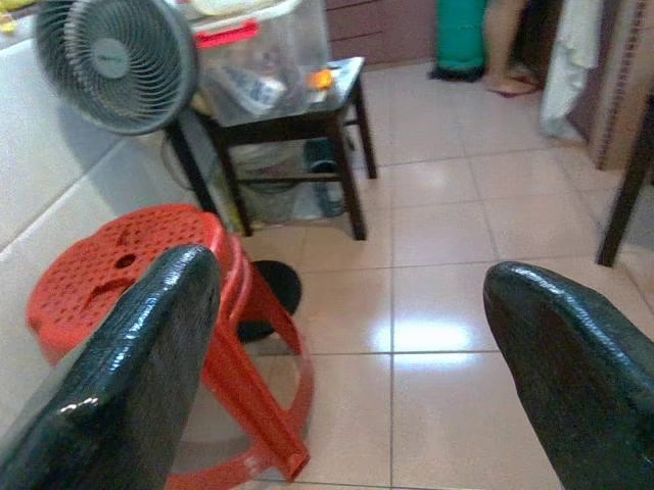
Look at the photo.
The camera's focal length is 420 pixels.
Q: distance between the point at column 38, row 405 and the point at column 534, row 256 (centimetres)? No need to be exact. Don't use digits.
one hundred thirteen centimetres
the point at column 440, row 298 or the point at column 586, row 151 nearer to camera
the point at column 440, row 298
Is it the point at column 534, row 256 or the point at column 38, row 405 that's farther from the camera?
the point at column 534, row 256
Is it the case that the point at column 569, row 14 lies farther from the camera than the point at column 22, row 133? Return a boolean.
true
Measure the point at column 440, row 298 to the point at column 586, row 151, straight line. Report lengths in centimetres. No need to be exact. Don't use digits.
seventy-seven centimetres
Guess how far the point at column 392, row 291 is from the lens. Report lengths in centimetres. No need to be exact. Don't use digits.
one hundred six centimetres
